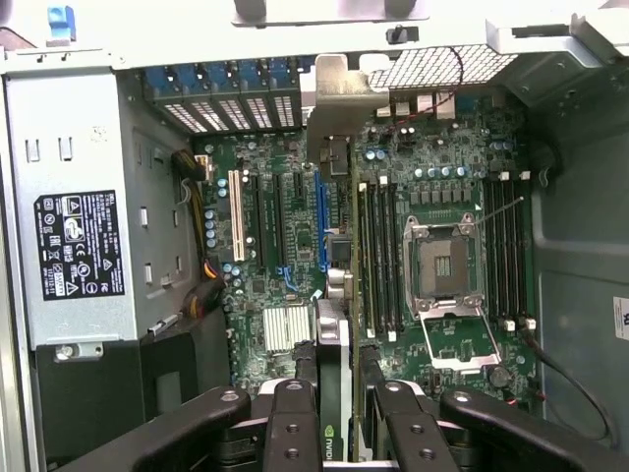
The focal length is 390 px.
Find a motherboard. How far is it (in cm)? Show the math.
Position in the image: (442, 189)
Endpoints: (218, 260), (529, 249)
Apparent span = sqrt((529 - 218)**2 + (260 - 249)**2) = 311 px
Physical span ~ 30.6 cm
Distance = focal length * physical span / apparent span = 390 * 30.6 / 311 = 38.4 cm
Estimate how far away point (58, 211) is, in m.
0.233
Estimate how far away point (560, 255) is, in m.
0.344
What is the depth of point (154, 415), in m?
0.246
